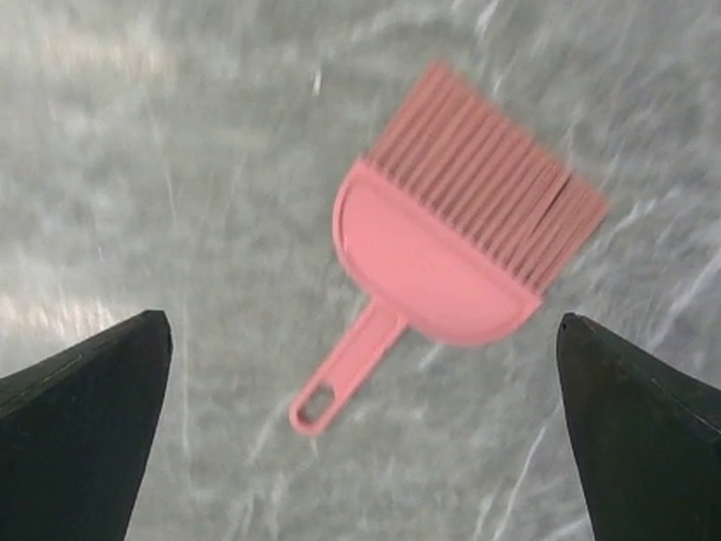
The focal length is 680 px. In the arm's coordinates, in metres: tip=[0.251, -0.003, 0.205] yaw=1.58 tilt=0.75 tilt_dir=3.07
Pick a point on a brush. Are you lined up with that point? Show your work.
Brush: pixel (458, 236)
Spot straight below the gripper: (350, 227)
Offset right in the picture ≈ 0.056 m
Offset up in the picture ≈ -0.005 m
Picture right, in the arm's axes = (cos(yaw), sin(yaw)) = (cos(1.58), sin(1.58)) = (-0.009, 1.000)
Picture up, in the arm's axes = (-sin(yaw), cos(yaw)) = (-1.000, -0.009)
Move = offset right × picture right + offset up × picture up = 0.056 × (-0.009, 1.000) + (-0.005) × (-1.000, -0.009) = (0.004, 0.056) m
Target = tip + move = (0.251, -0.003) + (0.004, 0.056) = (0.255, 0.053) m
Length of the move = √(0.004² + 0.056²) = 0.056 m
Lined up (within 0.02 m)? 0.056 ≥ 0.02, so no
